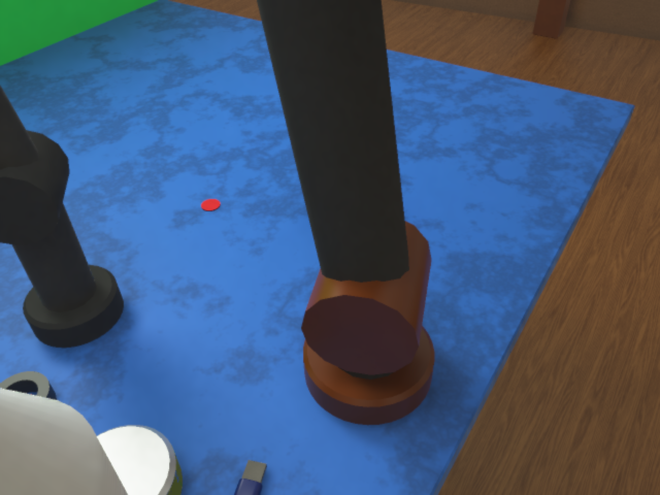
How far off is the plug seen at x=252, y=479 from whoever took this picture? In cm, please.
45.5 centimetres
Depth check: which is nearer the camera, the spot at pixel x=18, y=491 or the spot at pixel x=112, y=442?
the spot at pixel x=18, y=491
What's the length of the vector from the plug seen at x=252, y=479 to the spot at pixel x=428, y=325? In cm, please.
22.8 centimetres
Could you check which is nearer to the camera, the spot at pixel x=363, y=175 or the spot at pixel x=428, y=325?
the spot at pixel x=363, y=175
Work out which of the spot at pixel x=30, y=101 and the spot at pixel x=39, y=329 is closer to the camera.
the spot at pixel x=39, y=329
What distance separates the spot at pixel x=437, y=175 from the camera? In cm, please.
77.7 centimetres
